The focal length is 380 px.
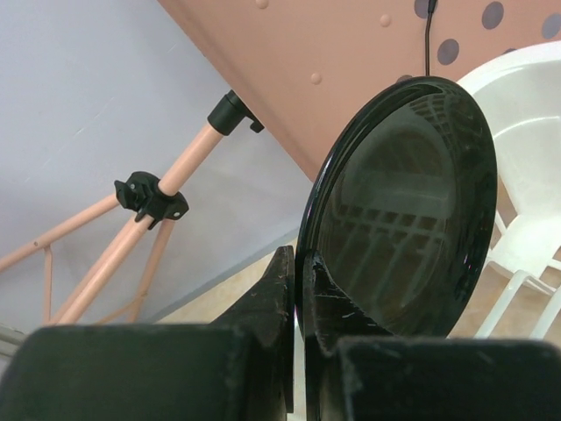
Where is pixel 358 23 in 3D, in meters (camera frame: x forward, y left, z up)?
(0.268, -0.056, 0.134)

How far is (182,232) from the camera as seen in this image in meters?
0.472

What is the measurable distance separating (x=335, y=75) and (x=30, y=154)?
1.021 ft

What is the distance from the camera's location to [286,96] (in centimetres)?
28.3

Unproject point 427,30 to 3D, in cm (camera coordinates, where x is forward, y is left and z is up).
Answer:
(27.9, -11.1, 13.6)

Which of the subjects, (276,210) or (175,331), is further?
(276,210)

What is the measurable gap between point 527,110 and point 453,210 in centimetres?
7.4

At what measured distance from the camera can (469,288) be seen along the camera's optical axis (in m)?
0.217

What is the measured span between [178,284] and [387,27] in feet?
1.324

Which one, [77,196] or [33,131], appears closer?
[33,131]

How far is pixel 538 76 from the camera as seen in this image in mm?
195

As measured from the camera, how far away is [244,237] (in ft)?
1.615

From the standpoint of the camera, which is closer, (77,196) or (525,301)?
(525,301)

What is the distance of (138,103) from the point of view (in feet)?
1.188

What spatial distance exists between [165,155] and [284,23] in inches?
7.92

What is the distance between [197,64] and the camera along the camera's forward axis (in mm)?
344

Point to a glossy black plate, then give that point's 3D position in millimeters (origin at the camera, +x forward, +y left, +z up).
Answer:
[403, 210], at (193, -64, 0)

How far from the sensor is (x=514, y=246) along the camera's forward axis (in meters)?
0.267
